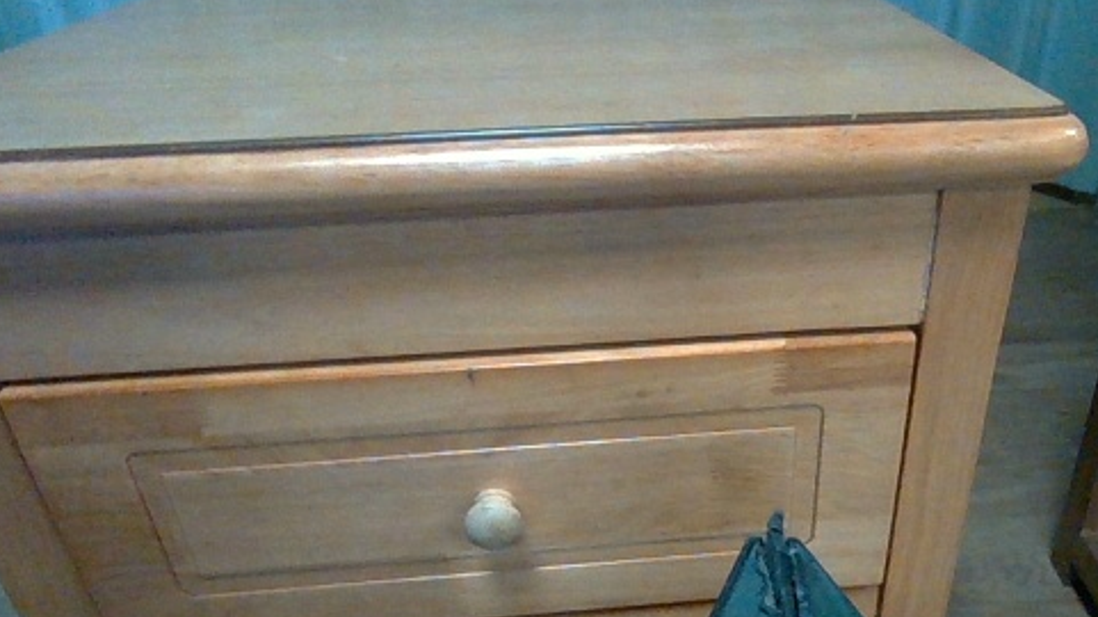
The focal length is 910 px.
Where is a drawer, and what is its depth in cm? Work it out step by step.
Pixel: (293, 499)
Endpoints: (56, 516), (897, 465)
Apparent size = √((897 - 56)² + (516 - 465)²) = 843 px
True size ≈ 37.4 cm
Distance from the camera = focal length · true size / apparent size = 910 · 37.4 / 843 = 40.4 cm
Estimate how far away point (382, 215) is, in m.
0.330
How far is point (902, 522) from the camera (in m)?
0.450
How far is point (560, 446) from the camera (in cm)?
39.8
